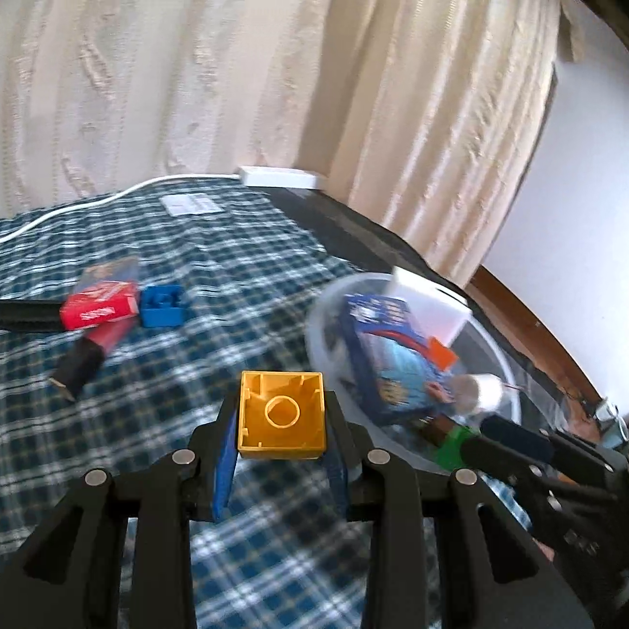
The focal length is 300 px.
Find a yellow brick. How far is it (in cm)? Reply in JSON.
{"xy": [281, 416], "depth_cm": 10.6}
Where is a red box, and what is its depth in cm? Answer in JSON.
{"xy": [101, 304], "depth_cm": 18.8}
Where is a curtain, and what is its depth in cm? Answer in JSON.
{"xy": [138, 96], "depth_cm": 30.2}
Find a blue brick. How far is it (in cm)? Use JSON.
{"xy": [163, 307], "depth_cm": 22.9}
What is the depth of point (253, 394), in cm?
11.0
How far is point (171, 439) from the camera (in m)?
0.173
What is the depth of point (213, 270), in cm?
30.3
